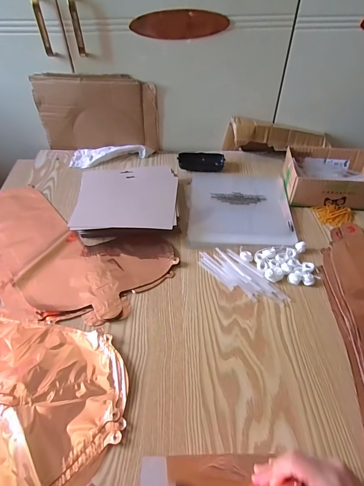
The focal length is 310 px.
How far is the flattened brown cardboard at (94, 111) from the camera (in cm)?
72.7
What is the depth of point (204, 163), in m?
0.741
